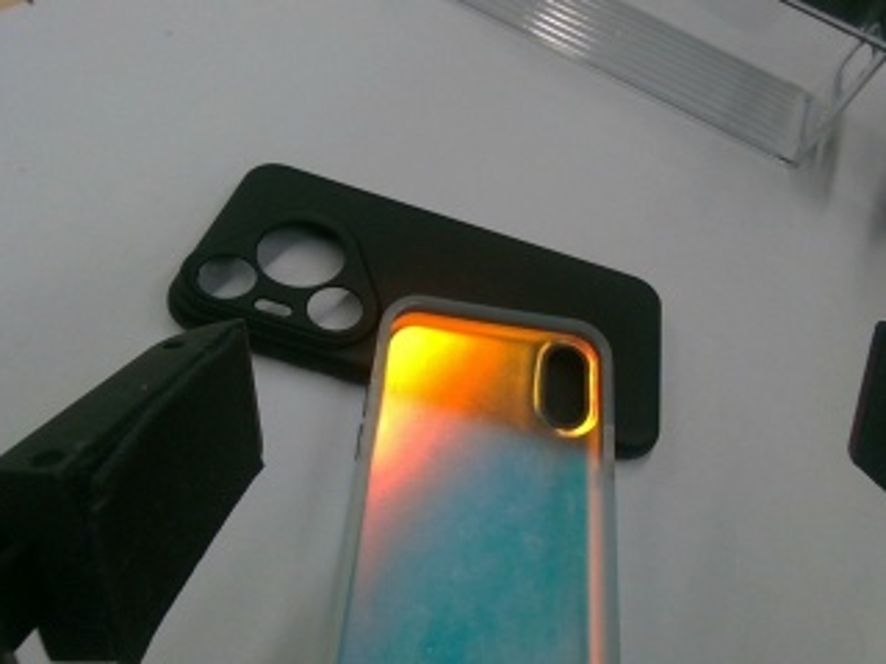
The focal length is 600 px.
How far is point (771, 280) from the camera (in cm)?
27.2
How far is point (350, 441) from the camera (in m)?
0.182
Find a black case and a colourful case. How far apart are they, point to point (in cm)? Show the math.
Black case: at (458, 283), depth: about 21.4 cm
Colourful case: at (485, 485), depth: about 18.0 cm
Gap in the image plane: about 6.4 cm
Depth gap = 21.4 - 18.0 = 3.4 cm
Straight-line distance = sqrt(gap in the image plane^2 + depth gap^2) = sqrt(6.4^2 + 3.4^2) = 7.2 cm
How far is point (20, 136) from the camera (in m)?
0.217
